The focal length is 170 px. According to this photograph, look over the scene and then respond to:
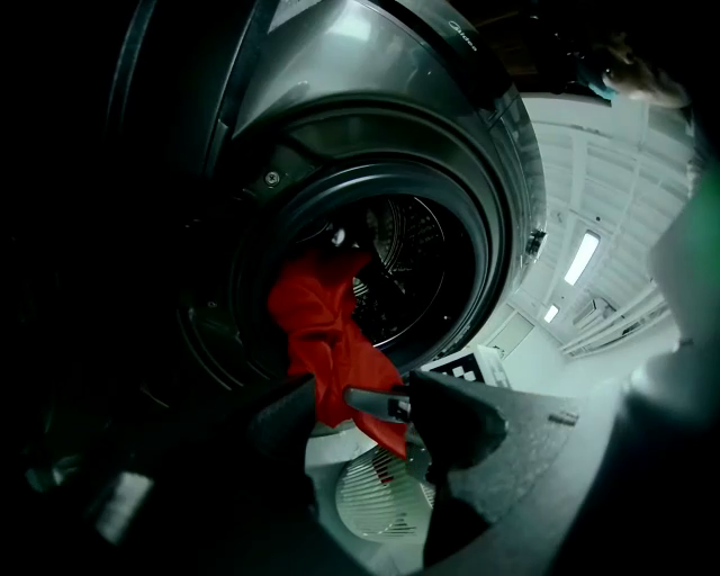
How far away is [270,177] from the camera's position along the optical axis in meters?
0.10

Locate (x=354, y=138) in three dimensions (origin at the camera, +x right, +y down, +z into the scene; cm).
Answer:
(-0.6, -11.5, 10.3)

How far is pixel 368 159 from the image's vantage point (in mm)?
116

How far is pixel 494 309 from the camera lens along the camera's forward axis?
28.4cm

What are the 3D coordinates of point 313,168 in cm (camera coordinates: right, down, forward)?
(-3.7, -9.2, 10.8)

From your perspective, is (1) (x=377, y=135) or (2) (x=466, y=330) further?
(2) (x=466, y=330)

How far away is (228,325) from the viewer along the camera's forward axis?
15.2 centimetres

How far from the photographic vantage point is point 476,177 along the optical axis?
5.73 inches

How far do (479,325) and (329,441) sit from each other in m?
0.53

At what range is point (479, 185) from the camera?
15.2 cm

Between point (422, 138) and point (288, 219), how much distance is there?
133mm

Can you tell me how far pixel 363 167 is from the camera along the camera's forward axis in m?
0.12

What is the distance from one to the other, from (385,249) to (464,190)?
0.48 m

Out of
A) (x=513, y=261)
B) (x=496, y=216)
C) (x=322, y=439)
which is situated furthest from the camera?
(x=322, y=439)

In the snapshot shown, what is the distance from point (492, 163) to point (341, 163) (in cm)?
16.6

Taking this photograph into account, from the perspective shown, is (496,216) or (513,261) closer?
(496,216)

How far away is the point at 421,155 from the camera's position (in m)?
0.12

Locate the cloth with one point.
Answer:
(326, 338)
